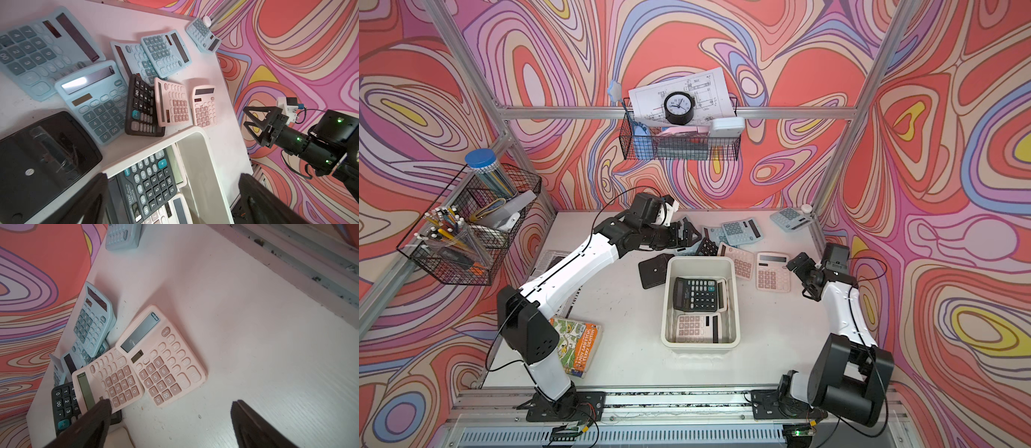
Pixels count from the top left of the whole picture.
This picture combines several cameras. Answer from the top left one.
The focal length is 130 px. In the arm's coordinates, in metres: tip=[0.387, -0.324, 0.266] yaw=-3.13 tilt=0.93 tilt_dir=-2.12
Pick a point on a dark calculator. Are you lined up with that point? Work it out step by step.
Dark calculator: at (143, 105)
Spot straight below the gripper: (118, 159)
Error right in the image ≈ 0.028 m
Error up in the image ≈ 0.109 m
Image right, in the arm's axes = (cos(yaw), sin(yaw)) = (cos(-3.13), sin(-3.13)) = (-1.000, -0.012)
Image up, in the arm's axes = (-sin(yaw), cos(yaw)) = (0.012, -1.000)
Move = error right × image right + error up × image up = 0.028 × (-1.000, -0.012) + 0.109 × (0.012, -1.000) = (-0.027, -0.109) m
Target = tip + move = (0.387, -0.324) + (-0.027, -0.109) = (0.360, -0.433) m
Length of the move = √((-0.027)² + (-0.109)²) = 0.112 m
Lined up (within 0.02 m)? 0.112 ≥ 0.02, so no
